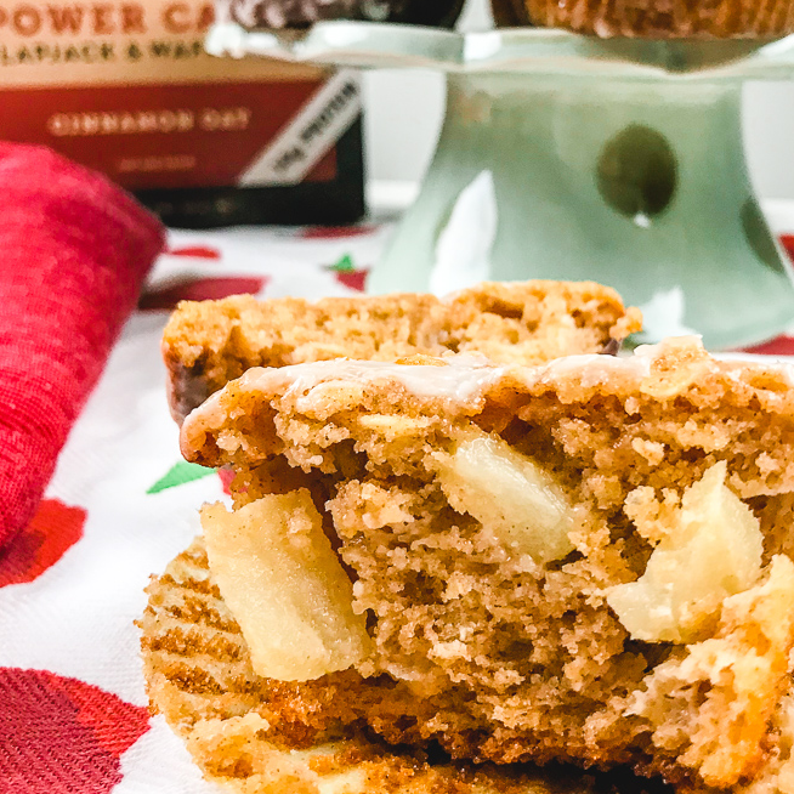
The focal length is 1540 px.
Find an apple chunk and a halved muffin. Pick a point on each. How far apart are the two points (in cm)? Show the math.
Apple chunk: pixel (284, 587), depth ≈ 16.6 cm
Halved muffin: pixel (533, 546), depth ≈ 16.2 cm
Gap across the image ≈ 2.7 cm
Depth gap = 16.6 - 16.2 = 0.4 cm
Total distance = sqrt(gap across the image^2 + depth gap^2) = sqrt(2.7^2 + 0.4^2) = 2.7 cm
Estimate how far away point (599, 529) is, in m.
0.161
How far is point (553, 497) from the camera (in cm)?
16.2
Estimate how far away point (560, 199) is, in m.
0.308
